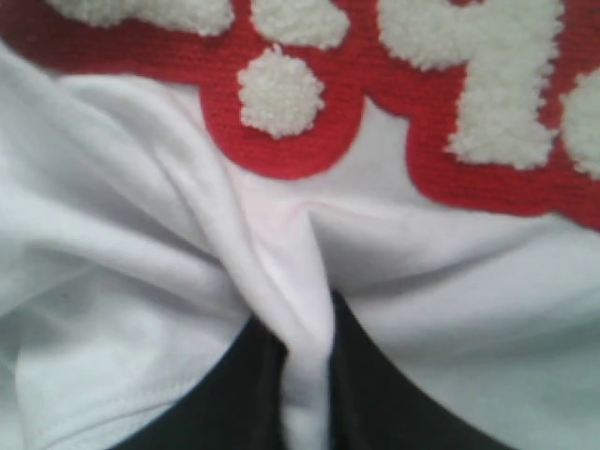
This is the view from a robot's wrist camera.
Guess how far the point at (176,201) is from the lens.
About 10.4 cm.
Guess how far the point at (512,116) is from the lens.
About 10.2 cm.
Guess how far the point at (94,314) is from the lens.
About 11.5 cm.
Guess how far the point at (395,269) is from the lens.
About 10.8 cm.
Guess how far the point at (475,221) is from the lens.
About 10.7 cm.
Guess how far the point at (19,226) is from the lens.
About 10.5 cm.
